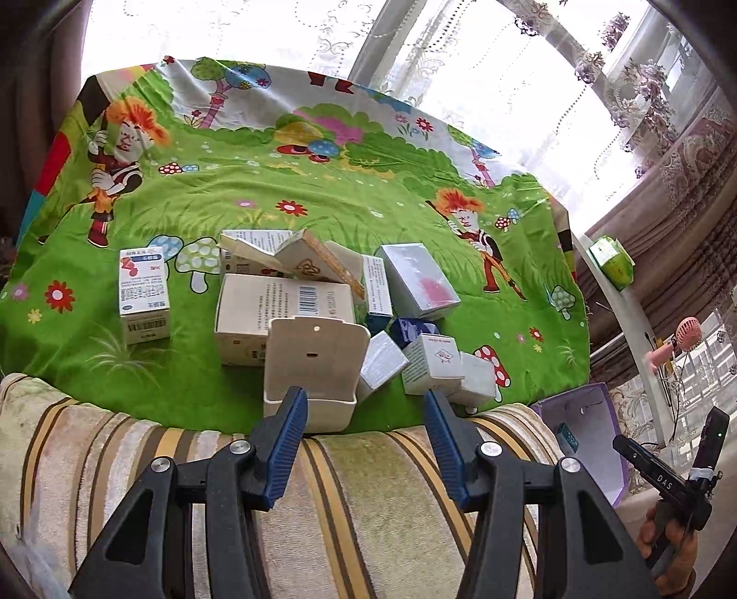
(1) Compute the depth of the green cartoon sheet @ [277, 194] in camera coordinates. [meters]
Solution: 0.34
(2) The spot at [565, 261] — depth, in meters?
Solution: 0.45
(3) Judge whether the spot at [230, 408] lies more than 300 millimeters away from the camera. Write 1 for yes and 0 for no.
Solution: 0
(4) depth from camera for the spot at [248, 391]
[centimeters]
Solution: 20
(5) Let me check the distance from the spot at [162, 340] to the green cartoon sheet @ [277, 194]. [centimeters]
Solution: 25
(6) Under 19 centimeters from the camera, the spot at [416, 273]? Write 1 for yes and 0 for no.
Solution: 0
